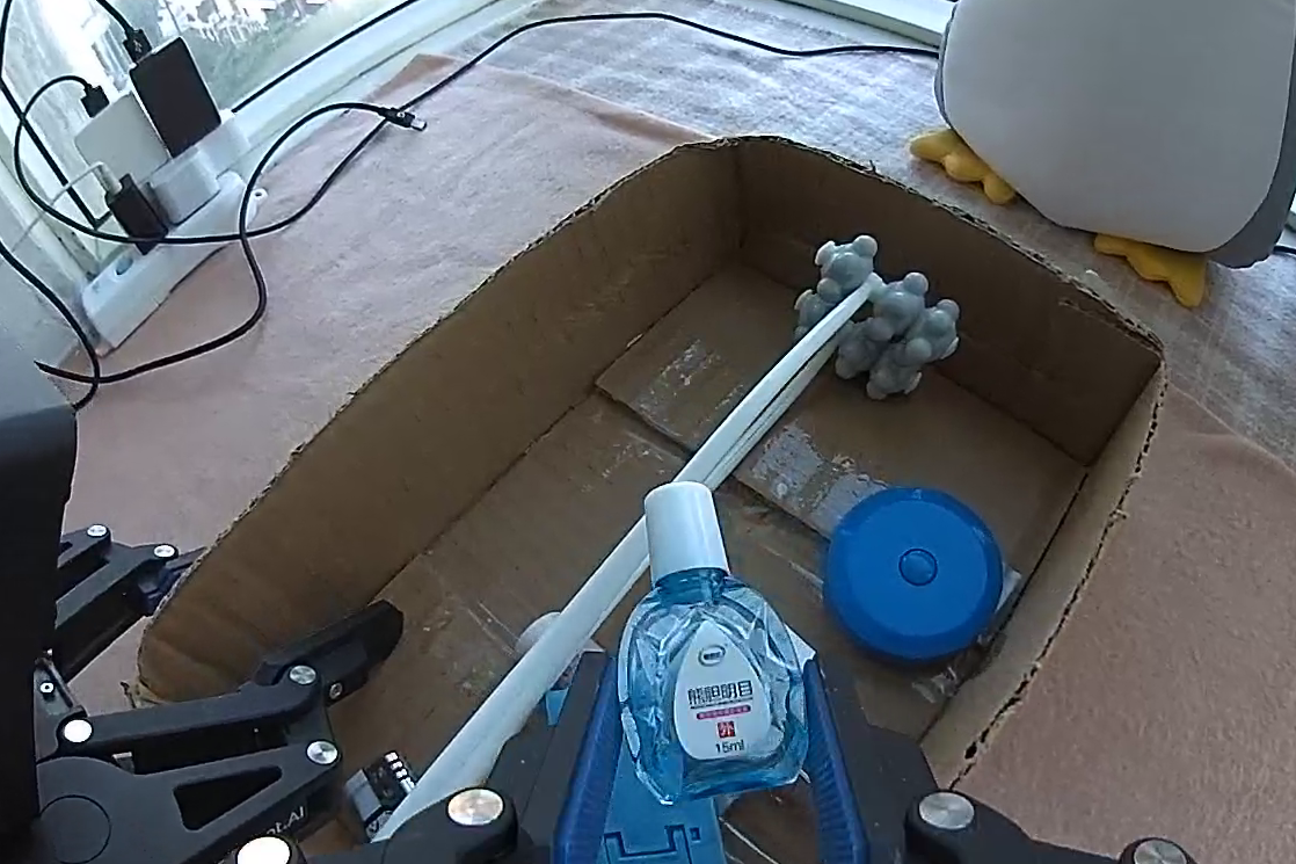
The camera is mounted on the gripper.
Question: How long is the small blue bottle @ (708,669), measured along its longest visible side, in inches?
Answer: Approx. 2.2 in.

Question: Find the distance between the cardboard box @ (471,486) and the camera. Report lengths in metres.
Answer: Approx. 0.226 m.

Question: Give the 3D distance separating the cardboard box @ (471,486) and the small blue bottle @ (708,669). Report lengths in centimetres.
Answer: Approx. 14.0 cm.

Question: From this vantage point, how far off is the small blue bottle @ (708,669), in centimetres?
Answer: Approx. 11.4 cm.

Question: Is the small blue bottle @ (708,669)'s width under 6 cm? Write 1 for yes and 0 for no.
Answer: 1

